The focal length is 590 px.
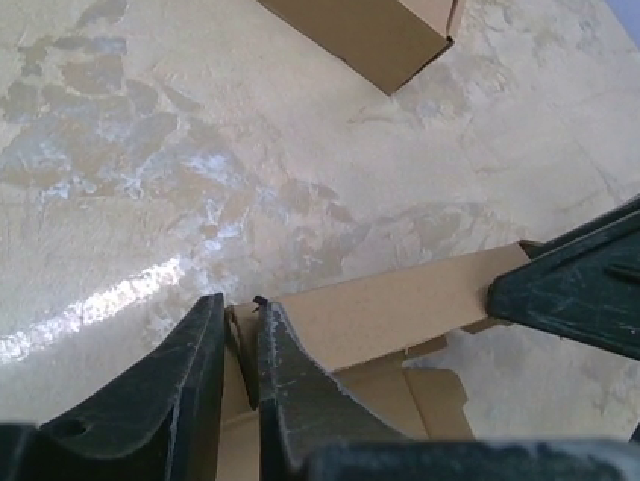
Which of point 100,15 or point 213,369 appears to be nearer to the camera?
point 213,369

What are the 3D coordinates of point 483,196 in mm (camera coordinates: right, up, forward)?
(99, 27, 367)

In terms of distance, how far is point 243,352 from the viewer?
0.150 meters

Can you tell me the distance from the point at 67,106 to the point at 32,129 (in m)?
0.019

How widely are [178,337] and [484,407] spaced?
0.742 ft

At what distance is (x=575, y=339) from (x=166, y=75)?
19.9cm

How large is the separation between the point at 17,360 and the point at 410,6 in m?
0.249

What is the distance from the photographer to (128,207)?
0.231 meters

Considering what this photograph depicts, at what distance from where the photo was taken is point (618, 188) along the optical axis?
47.1 cm

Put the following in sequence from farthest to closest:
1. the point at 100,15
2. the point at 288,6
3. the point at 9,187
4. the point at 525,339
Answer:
the point at 525,339
the point at 288,6
the point at 100,15
the point at 9,187

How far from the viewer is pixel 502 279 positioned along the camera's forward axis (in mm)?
189

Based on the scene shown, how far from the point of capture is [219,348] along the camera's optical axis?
133 mm

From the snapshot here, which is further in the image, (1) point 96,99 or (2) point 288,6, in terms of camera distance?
(2) point 288,6

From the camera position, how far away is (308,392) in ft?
0.294

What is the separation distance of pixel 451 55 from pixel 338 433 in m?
0.379

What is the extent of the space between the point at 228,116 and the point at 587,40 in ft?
1.370

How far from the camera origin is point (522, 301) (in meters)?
0.188

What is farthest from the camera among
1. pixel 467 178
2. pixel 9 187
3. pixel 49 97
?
pixel 467 178

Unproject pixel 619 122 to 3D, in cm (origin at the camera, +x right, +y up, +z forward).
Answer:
(25.5, 10.1, 51.9)

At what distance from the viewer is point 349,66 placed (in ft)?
1.125

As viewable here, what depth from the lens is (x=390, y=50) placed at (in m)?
0.328

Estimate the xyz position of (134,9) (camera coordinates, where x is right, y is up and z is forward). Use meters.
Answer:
(-0.088, 0.109, 0.269)

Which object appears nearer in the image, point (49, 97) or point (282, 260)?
point (49, 97)
